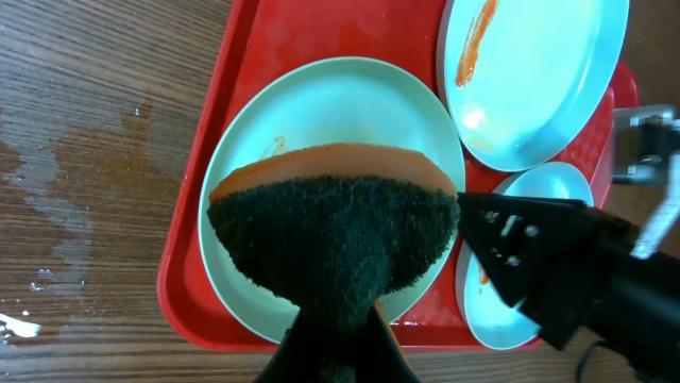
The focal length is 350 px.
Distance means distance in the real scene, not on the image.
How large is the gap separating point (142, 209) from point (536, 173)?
303 mm

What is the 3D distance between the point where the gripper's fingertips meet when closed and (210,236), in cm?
11.8

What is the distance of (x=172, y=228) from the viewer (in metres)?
0.174

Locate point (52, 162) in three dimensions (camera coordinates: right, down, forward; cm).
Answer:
(-13.5, -1.4, 15.9)

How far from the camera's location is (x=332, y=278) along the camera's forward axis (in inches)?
2.82

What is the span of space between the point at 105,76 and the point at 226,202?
134mm

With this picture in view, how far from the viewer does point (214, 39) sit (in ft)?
0.587

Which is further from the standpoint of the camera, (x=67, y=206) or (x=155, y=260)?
(x=155, y=260)

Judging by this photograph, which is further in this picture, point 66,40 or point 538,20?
point 538,20

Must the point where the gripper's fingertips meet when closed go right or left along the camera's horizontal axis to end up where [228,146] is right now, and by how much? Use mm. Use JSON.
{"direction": "left", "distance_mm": 59}

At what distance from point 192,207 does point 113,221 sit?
0.039 metres

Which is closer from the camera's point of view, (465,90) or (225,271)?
(225,271)

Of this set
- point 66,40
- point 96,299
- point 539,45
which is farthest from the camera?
point 539,45

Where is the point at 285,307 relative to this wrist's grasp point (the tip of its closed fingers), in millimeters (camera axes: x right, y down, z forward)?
(-36, 43, 133)

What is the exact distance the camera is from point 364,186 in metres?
0.070

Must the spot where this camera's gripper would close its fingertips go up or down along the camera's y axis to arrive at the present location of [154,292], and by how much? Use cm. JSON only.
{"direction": "down", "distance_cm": 2.2}

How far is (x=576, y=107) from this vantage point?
0.967 ft

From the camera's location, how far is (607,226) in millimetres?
180

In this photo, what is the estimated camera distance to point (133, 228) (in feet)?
0.593

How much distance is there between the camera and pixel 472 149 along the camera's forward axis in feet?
0.854

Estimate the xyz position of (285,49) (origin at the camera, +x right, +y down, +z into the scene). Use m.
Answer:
(-0.031, -0.081, 0.194)

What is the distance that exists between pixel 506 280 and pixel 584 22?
22.7 cm

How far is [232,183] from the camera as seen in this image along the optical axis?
7.9 cm

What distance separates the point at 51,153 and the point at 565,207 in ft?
0.848

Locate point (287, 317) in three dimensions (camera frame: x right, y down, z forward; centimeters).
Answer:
(-3.5, 8.2, 22.7)

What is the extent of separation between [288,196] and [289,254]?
1.3 centimetres

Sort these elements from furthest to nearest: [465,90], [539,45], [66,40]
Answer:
[539,45], [465,90], [66,40]
